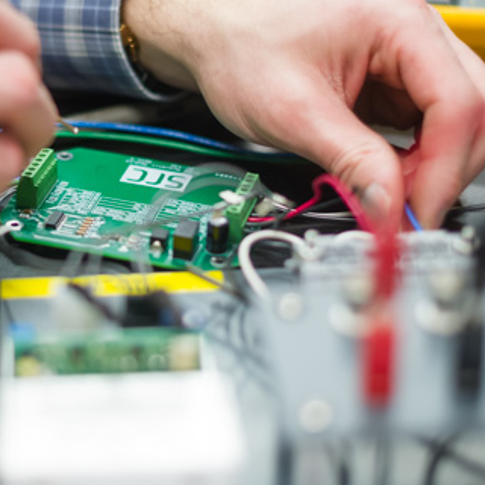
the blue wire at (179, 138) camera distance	56.6 centimetres
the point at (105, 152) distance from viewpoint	56.0 centimetres
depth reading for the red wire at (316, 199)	52.6 centimetres
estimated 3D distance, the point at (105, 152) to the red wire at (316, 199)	9.2 centimetres
